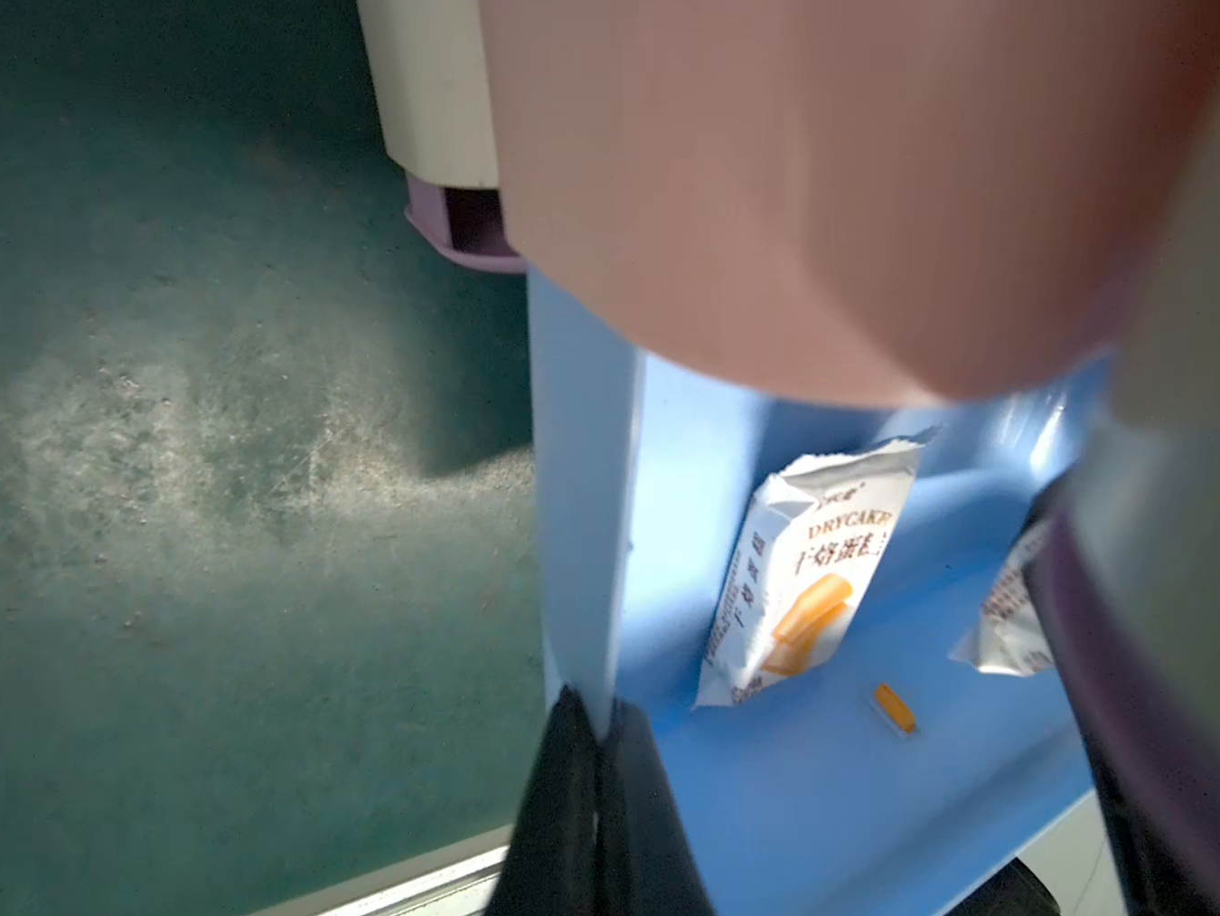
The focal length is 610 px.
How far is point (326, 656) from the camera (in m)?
0.199
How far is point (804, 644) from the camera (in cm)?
16.5
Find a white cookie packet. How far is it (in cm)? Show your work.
Position in the image: (823, 512)
Endpoints: (739, 701), (848, 455)
Span in the image = √((848 − 739)² + (701 − 455)²) = 269 px
Real span ≈ 6.7 cm
Distance = focal length × real span / span in the image = 610 × 6.7 / 269 = 15.2 cm
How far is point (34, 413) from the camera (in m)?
0.138
